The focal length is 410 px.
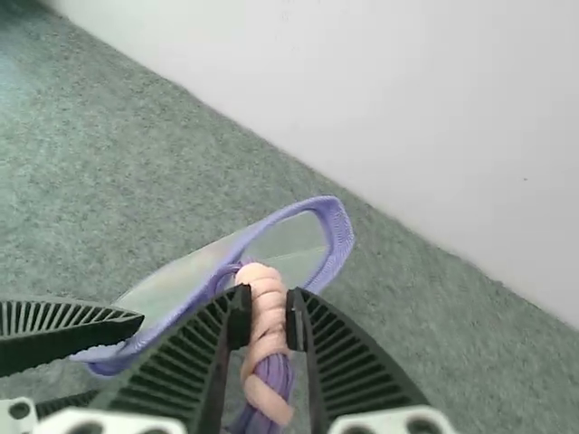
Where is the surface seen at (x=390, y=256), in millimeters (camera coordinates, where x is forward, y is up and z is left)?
(455, -43, -103)

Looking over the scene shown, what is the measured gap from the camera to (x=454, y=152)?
405 millimetres

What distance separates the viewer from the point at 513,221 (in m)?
0.426

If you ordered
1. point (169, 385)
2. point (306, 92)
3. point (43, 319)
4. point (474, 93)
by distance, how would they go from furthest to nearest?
point (306, 92) → point (474, 93) → point (43, 319) → point (169, 385)

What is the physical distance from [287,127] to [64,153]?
0.235 meters

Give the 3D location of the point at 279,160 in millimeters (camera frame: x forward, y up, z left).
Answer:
(491, 69, 23)

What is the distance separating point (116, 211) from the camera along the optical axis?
390mm

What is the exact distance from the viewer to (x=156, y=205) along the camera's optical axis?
0.407 meters

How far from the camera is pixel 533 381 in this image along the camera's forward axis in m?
0.415

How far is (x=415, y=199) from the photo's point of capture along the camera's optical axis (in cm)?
46.2

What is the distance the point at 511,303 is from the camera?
466 mm

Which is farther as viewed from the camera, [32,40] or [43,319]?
[32,40]

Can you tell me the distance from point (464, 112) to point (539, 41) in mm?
80

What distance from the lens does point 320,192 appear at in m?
0.482

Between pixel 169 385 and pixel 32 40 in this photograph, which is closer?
pixel 169 385

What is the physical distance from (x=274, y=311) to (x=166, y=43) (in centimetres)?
45.4

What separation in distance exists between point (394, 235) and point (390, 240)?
1.1 centimetres
